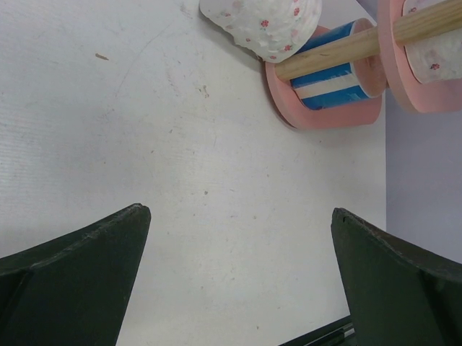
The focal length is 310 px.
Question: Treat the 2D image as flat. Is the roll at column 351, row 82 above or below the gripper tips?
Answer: In the 2D image, the roll at column 351, row 82 is above the gripper tips.

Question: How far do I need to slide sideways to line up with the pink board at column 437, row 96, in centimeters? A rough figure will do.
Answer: It's 27 centimeters to the right.

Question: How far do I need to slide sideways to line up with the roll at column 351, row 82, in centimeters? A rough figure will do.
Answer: It's 14 centimeters to the right.

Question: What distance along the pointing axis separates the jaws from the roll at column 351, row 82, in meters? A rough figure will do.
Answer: Still 0.28 meters.

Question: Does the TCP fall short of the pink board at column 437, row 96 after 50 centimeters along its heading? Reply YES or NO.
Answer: NO

